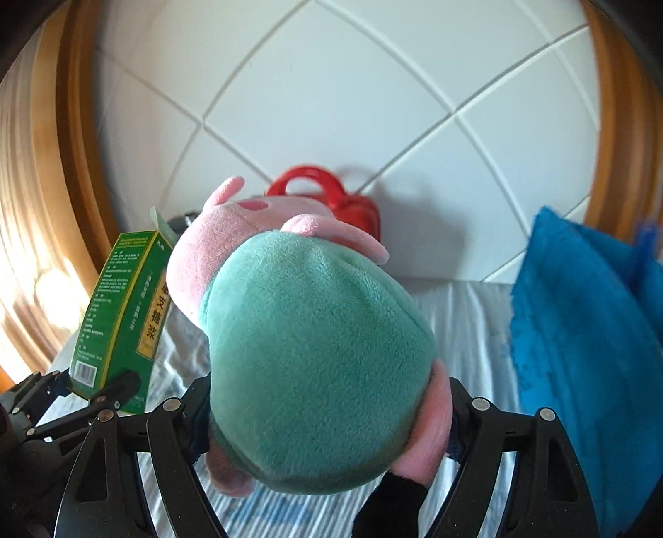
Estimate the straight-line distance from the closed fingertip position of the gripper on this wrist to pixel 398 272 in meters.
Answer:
0.575

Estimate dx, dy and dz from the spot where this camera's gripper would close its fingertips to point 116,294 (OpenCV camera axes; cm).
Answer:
(-18.0, -2.7, 3.3)

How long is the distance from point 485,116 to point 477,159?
10.9 cm

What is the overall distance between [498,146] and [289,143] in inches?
19.25

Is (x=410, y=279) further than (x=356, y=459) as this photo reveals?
Yes

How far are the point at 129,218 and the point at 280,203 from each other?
900mm

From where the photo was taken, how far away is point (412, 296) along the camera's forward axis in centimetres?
60.5

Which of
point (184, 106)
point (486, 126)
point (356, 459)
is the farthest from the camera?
point (184, 106)

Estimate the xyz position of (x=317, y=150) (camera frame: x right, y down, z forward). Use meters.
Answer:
(-0.021, -0.298, 0.518)

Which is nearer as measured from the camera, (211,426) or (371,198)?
(211,426)

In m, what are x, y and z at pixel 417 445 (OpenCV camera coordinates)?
(0.028, 0.050, 0.064)

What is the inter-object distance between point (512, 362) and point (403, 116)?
566 millimetres

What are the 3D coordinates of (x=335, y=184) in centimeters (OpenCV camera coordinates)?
(1.7, -19.0, 46.6)

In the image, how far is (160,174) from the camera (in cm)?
59.1

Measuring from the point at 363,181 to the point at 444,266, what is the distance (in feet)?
1.016

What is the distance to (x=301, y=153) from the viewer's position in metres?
0.528

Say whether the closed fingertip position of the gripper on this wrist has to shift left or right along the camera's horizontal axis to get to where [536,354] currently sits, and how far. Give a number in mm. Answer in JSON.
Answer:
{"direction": "right", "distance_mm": 303}

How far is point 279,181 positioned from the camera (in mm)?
462

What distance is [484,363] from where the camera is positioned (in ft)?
1.375

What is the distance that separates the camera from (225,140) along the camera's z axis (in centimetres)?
52.4

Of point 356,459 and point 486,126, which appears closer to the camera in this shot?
point 356,459

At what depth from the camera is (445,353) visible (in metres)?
0.456

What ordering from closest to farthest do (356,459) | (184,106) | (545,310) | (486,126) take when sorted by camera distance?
1. (356,459)
2. (545,310)
3. (486,126)
4. (184,106)

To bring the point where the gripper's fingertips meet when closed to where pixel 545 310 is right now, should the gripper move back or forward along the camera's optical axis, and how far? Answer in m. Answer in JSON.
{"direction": "forward", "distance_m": 0.137}

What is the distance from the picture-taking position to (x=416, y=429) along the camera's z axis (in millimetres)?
68

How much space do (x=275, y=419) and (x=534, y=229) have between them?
18.33 inches

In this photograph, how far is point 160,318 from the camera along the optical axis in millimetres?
196
